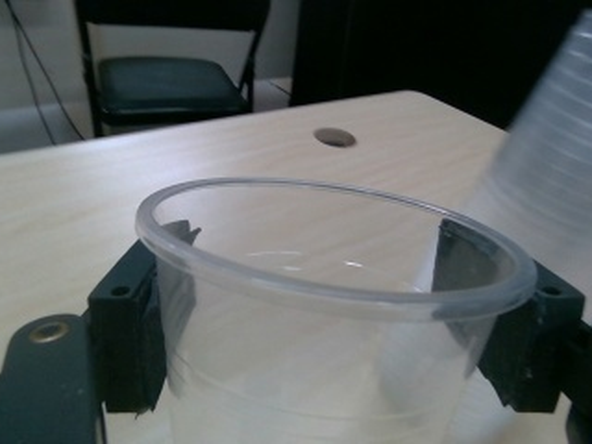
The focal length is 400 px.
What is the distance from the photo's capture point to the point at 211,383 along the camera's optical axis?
6.5 cm

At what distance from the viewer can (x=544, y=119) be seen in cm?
14.0

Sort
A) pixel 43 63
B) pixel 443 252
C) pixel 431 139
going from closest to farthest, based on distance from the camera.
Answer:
pixel 443 252 → pixel 431 139 → pixel 43 63

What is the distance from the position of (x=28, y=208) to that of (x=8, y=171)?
0.058 meters

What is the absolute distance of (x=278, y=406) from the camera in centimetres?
6.3

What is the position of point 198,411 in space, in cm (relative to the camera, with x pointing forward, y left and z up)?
(7.0, 1.7, -3.3)

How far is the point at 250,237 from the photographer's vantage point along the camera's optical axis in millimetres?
118

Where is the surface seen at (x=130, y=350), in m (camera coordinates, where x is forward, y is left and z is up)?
(0.069, 0.029, -0.023)

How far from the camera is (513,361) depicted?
77 mm

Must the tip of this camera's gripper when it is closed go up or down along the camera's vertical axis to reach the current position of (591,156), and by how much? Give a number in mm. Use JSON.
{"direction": "up", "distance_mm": 28}

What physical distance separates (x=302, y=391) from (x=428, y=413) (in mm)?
22

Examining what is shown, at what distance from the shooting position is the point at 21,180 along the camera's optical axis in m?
0.308

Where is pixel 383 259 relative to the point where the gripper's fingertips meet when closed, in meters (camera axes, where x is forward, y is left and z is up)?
(0.010, -0.023, -0.004)

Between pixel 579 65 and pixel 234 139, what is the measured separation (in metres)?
0.328

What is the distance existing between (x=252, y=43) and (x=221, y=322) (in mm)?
1139

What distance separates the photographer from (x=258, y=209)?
0.118 m

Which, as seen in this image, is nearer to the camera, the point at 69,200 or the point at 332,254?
the point at 332,254

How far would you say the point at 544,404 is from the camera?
3.05 inches

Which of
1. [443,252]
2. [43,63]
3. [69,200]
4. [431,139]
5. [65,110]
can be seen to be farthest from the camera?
[65,110]

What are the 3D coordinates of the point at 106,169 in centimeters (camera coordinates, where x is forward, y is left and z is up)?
(33.8, 16.4, 4.6)

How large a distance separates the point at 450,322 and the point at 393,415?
1.8 cm

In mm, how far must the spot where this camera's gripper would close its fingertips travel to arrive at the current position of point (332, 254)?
18

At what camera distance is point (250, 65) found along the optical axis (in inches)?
44.40

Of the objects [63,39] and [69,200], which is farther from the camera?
[63,39]

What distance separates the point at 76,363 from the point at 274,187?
75 millimetres

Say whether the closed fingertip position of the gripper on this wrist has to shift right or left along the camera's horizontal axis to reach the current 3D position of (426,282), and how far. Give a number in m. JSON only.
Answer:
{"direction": "right", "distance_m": 0.032}

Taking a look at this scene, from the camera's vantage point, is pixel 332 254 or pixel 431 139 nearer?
pixel 332 254
